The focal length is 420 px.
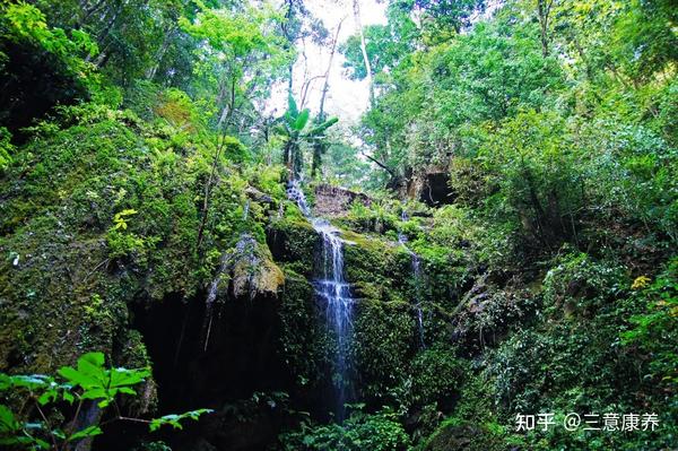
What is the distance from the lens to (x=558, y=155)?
7.46m

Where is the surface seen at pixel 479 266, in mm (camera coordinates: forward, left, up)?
(10148, -3419, -989)

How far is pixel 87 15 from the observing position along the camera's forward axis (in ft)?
25.3

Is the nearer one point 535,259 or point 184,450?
point 184,450

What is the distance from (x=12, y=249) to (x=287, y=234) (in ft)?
17.3

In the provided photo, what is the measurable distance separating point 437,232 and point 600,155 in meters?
5.28

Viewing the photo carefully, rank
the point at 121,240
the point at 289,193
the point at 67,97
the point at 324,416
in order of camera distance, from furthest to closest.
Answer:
1. the point at 289,193
2. the point at 324,416
3. the point at 67,97
4. the point at 121,240

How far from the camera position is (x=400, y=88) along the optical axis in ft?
64.0

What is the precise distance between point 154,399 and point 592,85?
10809 mm

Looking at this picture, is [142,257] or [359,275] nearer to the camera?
[142,257]

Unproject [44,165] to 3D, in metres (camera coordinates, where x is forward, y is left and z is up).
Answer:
(5.61, 3.95, 0.80)

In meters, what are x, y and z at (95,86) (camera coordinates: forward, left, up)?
(7.10, 4.14, 2.36)

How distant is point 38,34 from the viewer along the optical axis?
5.50 m

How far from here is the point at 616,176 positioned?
6695mm

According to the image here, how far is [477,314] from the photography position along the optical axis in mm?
8586

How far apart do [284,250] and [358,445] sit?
4.09m

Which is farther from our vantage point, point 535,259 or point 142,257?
point 535,259

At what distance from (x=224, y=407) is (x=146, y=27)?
7.42m

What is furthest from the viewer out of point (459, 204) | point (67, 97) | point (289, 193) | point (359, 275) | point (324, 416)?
point (289, 193)

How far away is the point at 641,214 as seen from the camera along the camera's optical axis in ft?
21.5

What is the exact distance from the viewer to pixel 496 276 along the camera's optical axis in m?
8.99

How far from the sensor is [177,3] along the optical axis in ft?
30.0

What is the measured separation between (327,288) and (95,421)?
5409 mm
